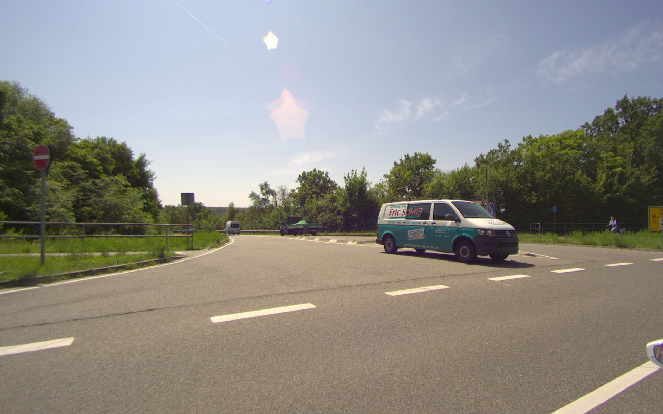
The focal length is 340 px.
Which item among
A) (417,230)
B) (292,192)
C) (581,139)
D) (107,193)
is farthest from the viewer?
(292,192)

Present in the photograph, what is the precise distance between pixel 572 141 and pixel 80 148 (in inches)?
1923

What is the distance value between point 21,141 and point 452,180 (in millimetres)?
35525

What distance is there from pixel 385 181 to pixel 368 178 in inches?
109

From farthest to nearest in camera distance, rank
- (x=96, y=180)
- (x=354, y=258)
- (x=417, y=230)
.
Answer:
1. (x=96, y=180)
2. (x=417, y=230)
3. (x=354, y=258)

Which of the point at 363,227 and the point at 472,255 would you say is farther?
the point at 363,227

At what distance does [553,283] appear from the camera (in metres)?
6.96

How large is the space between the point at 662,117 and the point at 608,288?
1808 inches

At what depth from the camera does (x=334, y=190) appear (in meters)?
50.2

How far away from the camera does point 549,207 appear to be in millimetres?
34206

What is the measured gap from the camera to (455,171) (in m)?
38.0

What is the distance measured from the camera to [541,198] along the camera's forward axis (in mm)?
33767

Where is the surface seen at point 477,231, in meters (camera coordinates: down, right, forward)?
(0.62, 4.11, 9.76)

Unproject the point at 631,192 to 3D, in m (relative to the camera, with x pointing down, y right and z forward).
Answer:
(-1.70, 30.86, 35.32)

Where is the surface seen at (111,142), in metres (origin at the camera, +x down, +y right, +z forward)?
(-7.39, -25.51, 38.92)

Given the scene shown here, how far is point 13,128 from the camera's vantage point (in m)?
21.0

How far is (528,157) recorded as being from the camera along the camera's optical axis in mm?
36154

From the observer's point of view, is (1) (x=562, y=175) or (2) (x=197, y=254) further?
(1) (x=562, y=175)

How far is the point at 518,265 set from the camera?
9.22 m

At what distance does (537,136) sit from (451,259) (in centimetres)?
3875

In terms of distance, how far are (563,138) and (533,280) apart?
126 ft

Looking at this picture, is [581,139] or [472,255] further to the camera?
[581,139]

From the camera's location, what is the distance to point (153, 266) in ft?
29.0
